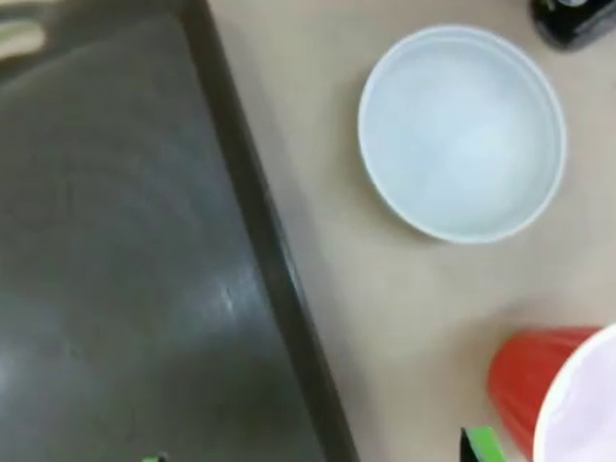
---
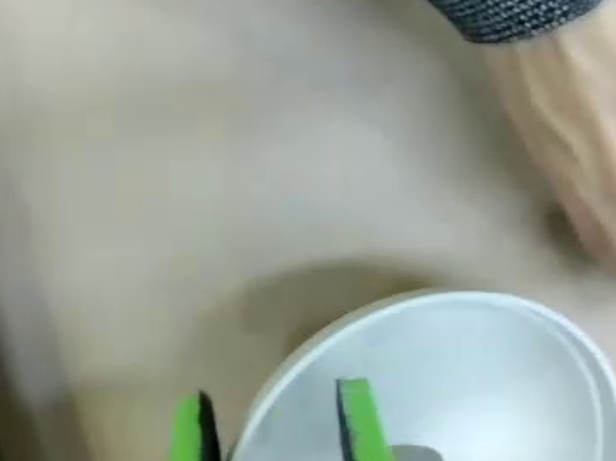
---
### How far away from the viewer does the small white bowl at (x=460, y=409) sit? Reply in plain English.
Around 6.6 in.

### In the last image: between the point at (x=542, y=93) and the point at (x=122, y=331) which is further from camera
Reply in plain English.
The point at (x=122, y=331) is farther.

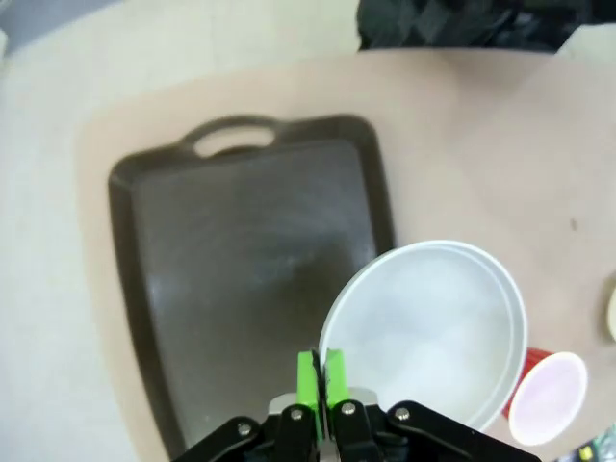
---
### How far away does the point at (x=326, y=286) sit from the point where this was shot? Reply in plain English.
The depth is 13.8 in.

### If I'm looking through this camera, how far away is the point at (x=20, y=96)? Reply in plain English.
It's 34.0 in away.

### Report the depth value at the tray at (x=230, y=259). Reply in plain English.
Depth: 13.8 in.

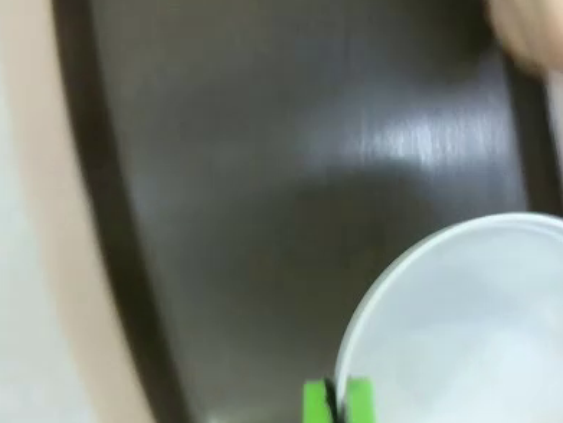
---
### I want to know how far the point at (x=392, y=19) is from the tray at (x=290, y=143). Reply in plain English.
That's roughly 3.9 in.

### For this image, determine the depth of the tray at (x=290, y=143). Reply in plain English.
Maybe 12.4 in.

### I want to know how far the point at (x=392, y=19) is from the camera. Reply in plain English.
11.6 in, roughly.

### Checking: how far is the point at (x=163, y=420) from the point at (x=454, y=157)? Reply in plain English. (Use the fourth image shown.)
roughly 10.4 in

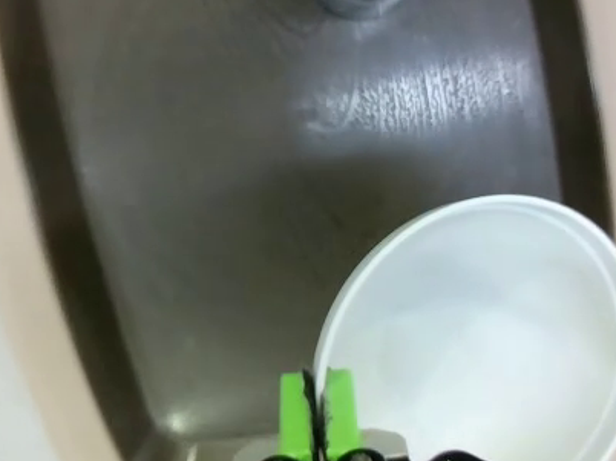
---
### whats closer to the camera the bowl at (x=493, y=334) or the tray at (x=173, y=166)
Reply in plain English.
The bowl, I think.

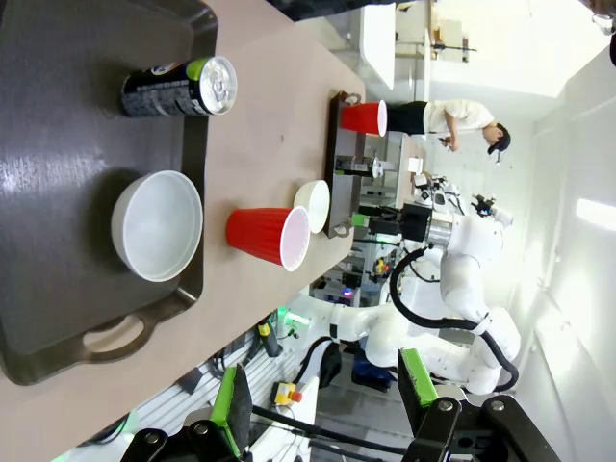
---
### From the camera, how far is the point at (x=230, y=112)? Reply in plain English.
Looks like 18.9 in.

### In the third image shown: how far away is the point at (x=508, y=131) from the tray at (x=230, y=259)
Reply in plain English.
I'd say 13.8 in.

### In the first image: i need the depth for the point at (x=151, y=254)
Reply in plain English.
That's 11.3 in.

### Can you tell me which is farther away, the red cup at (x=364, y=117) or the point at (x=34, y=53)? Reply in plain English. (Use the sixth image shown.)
The red cup at (x=364, y=117) is farther.

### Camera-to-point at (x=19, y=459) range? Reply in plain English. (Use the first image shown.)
Estimated at 11.0 in.

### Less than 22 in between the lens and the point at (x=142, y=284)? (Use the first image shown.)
Yep

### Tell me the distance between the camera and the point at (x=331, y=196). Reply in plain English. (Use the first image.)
Close to 11.7 in.

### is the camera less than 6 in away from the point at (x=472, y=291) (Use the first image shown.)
Nope

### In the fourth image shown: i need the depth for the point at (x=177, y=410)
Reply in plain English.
Maybe 13.8 in.

